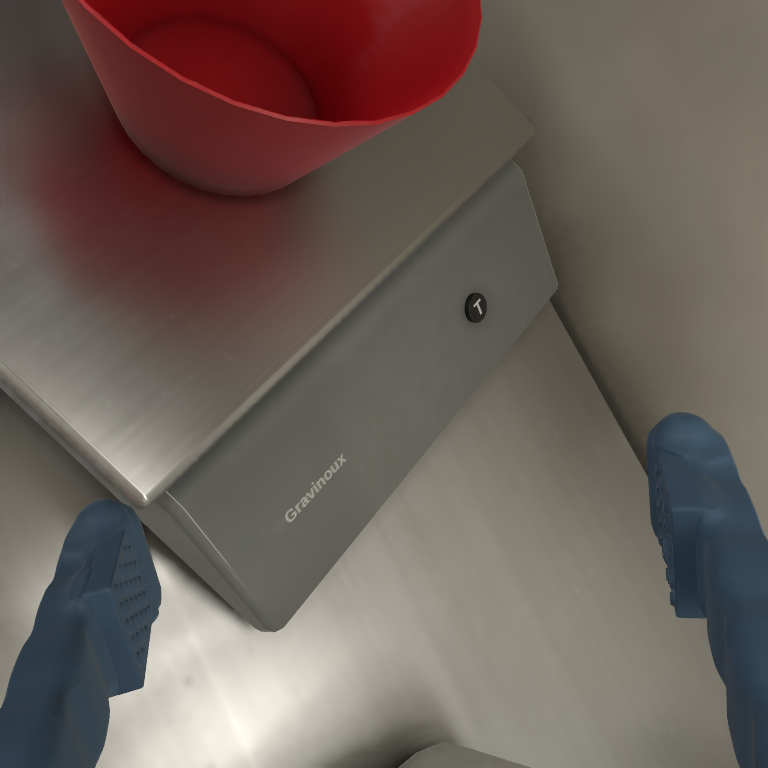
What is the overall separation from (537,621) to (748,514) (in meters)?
0.333

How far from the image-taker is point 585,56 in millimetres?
436

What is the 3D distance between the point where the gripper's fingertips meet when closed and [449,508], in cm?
26.6

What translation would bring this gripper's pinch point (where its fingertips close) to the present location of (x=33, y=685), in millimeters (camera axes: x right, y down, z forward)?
(-61, 18, -59)

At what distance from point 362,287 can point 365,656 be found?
20.6cm

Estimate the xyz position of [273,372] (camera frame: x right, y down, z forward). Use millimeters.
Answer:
(-48, -5, 299)

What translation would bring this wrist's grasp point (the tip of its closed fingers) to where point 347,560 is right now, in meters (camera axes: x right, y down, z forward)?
(-0.024, 0.070, 0.221)

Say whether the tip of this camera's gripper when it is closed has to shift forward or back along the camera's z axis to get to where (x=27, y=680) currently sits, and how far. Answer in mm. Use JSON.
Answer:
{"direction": "back", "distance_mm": 58}

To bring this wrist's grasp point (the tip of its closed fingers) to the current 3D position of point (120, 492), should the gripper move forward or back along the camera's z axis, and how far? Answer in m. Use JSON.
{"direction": "forward", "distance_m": 0.089}

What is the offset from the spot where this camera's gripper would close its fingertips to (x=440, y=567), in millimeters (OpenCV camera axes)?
(32, 80, 244)

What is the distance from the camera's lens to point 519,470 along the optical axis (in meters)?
0.463

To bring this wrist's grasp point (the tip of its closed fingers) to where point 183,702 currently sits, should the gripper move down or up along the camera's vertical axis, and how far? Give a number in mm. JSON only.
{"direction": "down", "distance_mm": 126}

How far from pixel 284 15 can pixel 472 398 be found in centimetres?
25.5

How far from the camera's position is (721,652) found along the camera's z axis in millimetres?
113

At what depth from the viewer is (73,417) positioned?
0.852ft

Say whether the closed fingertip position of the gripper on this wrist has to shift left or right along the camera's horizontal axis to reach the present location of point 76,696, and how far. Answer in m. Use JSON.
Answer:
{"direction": "left", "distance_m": 0.056}

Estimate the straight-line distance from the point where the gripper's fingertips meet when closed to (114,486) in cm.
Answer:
13.9

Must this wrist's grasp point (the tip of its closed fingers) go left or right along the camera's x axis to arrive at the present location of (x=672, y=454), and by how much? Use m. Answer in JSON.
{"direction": "right", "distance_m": 0.061}

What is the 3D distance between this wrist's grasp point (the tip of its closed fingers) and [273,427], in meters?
0.150

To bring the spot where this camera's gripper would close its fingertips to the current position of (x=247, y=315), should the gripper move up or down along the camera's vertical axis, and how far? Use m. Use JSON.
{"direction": "up", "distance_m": 0.063}
